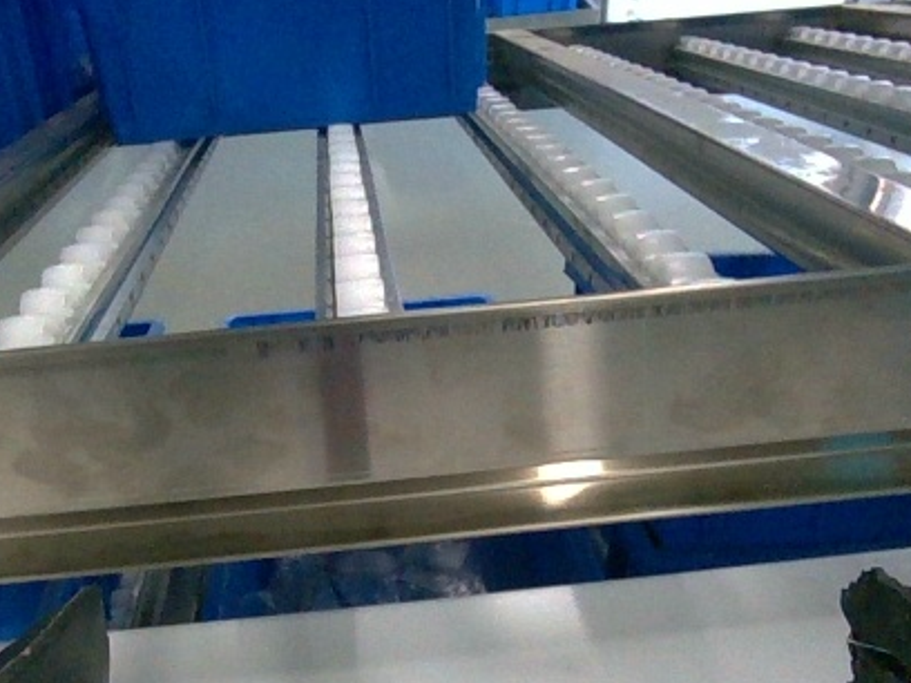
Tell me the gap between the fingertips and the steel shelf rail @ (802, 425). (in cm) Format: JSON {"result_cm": 27.6}
